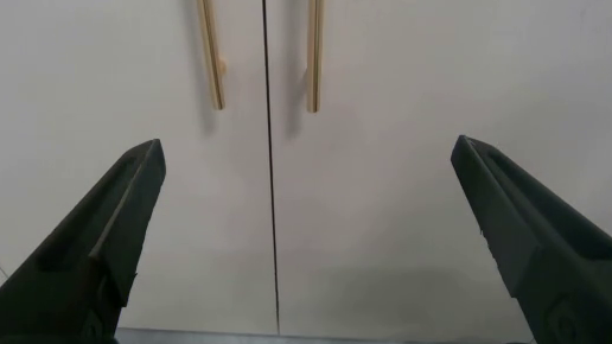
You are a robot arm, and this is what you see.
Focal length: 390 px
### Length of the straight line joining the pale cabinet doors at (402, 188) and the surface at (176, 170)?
24.9 centimetres

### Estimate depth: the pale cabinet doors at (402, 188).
43.2 centimetres

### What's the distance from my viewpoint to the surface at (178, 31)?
30.7 centimetres

